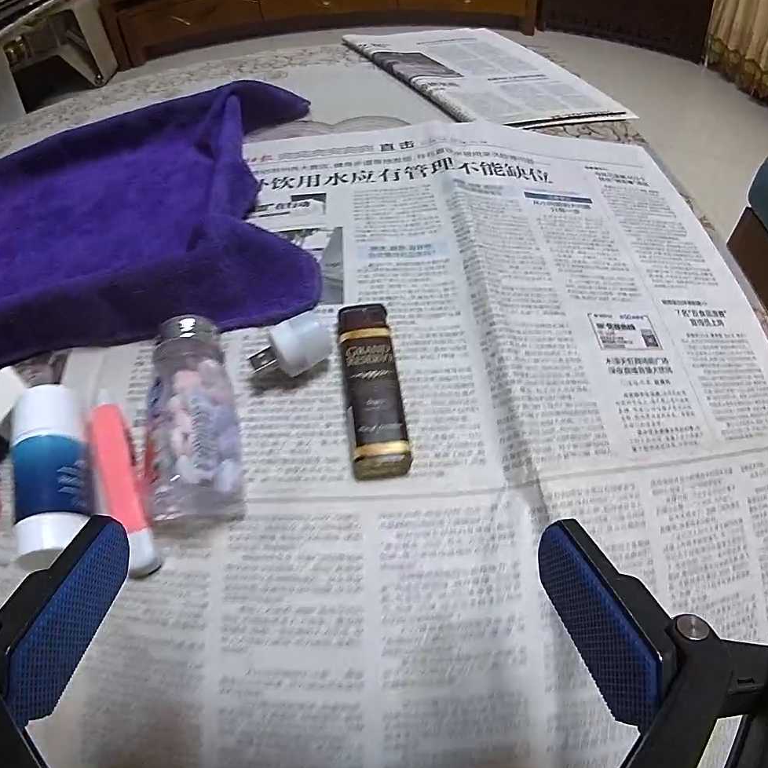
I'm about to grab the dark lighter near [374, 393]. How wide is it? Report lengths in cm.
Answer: 2.3 centimetres
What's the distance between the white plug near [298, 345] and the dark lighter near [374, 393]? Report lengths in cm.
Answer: 3.7 centimetres
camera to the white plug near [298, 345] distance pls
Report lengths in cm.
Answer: 19.8 centimetres
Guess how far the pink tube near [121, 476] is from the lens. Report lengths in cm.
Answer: 18.1 centimetres
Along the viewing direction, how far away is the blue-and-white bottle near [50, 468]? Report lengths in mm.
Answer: 162 millimetres
